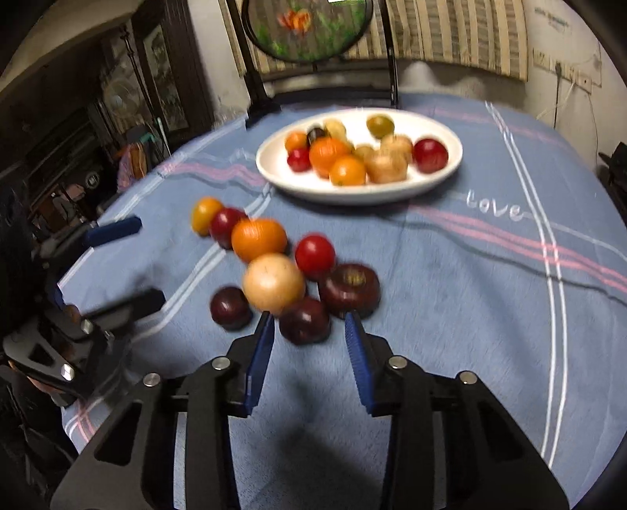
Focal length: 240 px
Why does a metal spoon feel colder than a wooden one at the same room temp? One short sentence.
Metal conducts heat away from your hand faster than wood does.
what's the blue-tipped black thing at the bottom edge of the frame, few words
Robot gripper jaws
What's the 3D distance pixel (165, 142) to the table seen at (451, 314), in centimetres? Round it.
212
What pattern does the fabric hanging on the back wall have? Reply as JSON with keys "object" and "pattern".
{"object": "fabric on back wall", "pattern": "vertical stripes"}
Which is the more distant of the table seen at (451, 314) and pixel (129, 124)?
pixel (129, 124)
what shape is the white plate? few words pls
Oval
